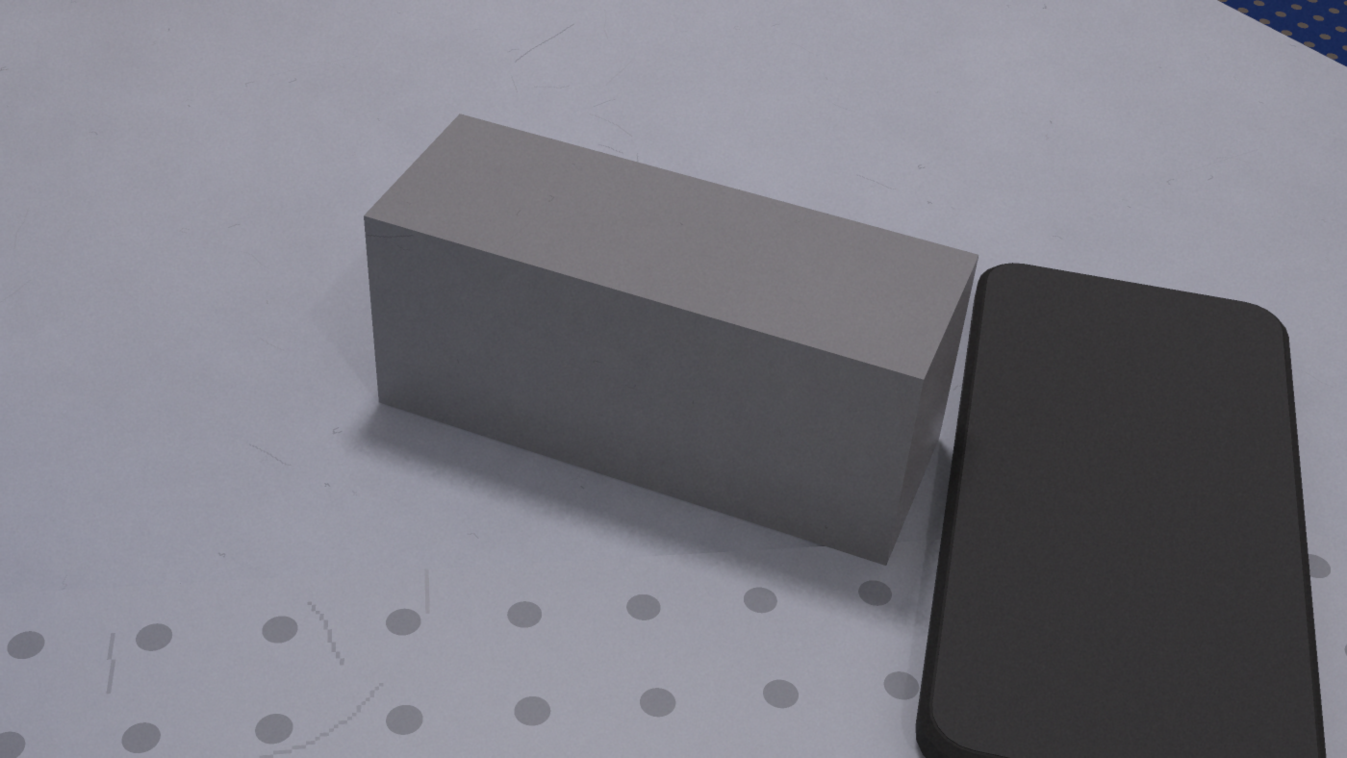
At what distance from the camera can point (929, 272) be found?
0.324 meters

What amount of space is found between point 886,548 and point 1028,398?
0.054m

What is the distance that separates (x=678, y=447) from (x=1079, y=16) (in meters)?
0.240

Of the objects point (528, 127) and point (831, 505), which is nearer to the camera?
point (831, 505)

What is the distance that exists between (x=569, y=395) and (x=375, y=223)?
0.050m

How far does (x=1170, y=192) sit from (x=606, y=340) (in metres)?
0.184

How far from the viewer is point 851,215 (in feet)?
1.380

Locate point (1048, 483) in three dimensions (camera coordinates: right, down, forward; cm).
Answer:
(7.5, 2.1, 34.0)

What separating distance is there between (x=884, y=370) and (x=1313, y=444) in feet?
0.394

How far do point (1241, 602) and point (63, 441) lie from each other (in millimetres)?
235

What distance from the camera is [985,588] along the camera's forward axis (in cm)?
31.8

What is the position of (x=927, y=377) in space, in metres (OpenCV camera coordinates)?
(0.045, 0.000, 0.304)

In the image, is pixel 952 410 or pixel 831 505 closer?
pixel 831 505

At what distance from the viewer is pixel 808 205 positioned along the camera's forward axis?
42.3 cm

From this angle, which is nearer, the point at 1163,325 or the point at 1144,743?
the point at 1144,743

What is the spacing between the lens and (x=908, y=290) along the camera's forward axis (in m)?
0.319

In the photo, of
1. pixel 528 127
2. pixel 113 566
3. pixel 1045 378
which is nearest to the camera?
pixel 113 566

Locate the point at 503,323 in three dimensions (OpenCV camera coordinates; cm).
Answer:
(-3.3, -1.1, 33.1)

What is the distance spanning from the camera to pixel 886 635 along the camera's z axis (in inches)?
12.56

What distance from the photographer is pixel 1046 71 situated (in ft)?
1.569

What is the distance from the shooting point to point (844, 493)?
32.5cm

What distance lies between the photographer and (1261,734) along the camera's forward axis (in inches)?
11.65

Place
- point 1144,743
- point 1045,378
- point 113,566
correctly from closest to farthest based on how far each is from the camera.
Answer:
point 1144,743
point 113,566
point 1045,378
